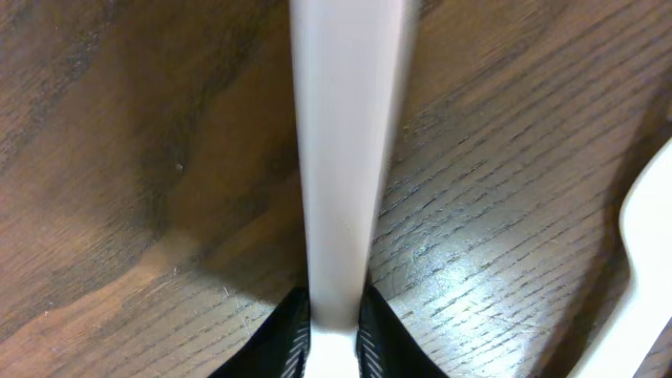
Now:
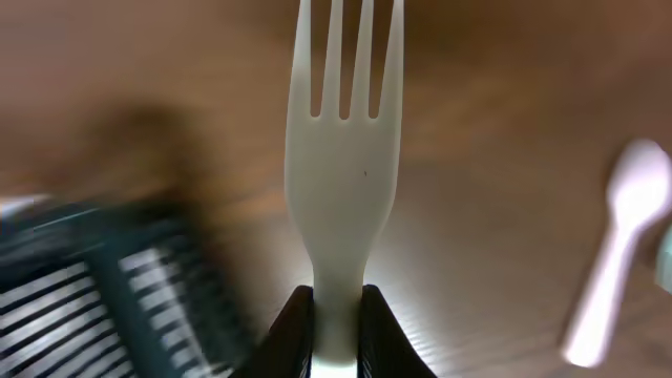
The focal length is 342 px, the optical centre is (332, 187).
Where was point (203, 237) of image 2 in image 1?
out of view
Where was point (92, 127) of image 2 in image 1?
out of view
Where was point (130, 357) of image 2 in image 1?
out of view
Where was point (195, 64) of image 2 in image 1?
out of view
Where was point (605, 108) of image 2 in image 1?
out of view
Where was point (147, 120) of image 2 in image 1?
out of view
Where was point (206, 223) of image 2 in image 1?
out of view
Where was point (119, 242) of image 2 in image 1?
out of view
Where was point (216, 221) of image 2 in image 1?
out of view
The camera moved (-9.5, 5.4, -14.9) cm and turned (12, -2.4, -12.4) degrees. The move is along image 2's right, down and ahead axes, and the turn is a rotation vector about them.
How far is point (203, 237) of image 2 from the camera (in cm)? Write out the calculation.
Same point in image 1: out of view, so can't triangulate
Depth by eye: about 26.4 cm
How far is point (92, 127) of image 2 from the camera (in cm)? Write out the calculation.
Same point in image 1: out of view, so can't triangulate
Depth by eye: about 26.5 cm
